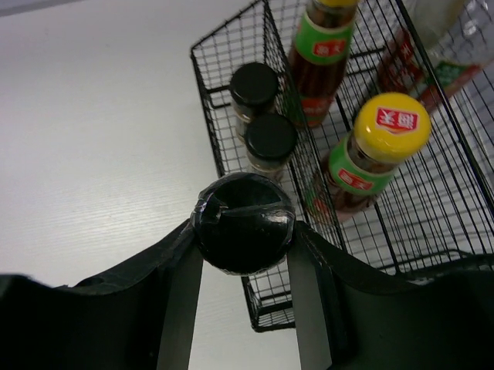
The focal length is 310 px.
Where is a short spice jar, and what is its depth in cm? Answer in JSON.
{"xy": [243, 222], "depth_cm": 11.8}
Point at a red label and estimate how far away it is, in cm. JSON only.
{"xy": [403, 52], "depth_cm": 20.4}
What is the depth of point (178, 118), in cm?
39.5
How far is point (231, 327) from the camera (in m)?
0.328
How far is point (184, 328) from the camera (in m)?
0.104
